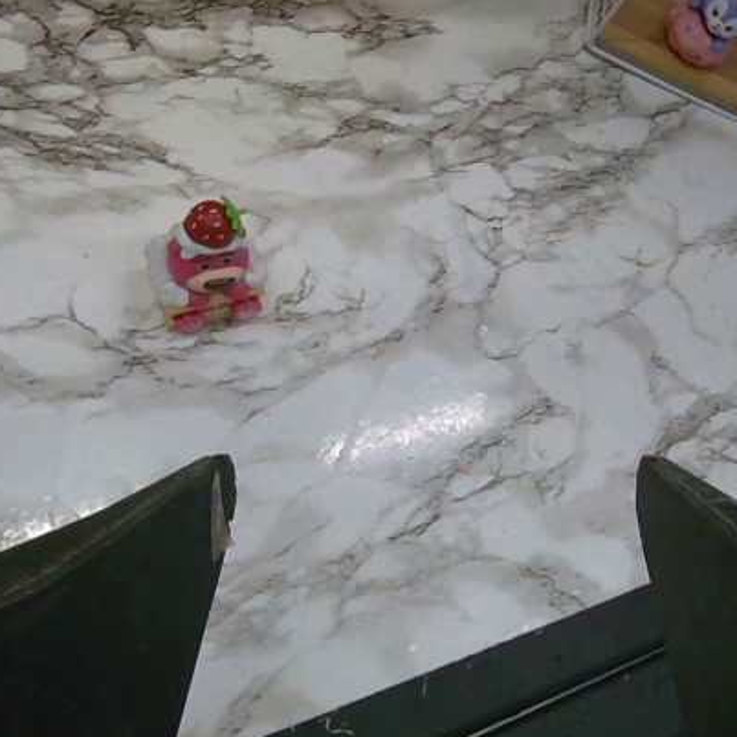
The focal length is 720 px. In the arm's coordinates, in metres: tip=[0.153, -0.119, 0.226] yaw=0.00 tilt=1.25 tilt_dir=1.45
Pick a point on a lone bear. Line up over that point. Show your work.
Lone bear: pixel (206, 266)
Spot straight below the gripper: (286, 572)
Error right in the image ≈ -0.054 m
Error up in the image ≈ 0.127 m
Image right, in the arm's axes = (cos(yaw), sin(yaw)) = (cos(0.00), sin(0.00)) = (1.000, 0.000)
Image up, in the arm's axes = (-sin(yaw), cos(yaw)) = (0.000, 1.000)
Move = error right * image right + error up * image up = -0.054 * (1.000, 0.000) + 0.127 * (0.000, 1.000) = (-0.054, 0.127) m
Goal = tip + move = (0.153, -0.119) + (-0.054, 0.127) = (0.099, 0.008) m
Distance to move = sqrt((-0.054)^2 + 0.127^2) = 0.138 m
Lined up before the move (within 0.02 m)? 0.138 >= 0.02, so no
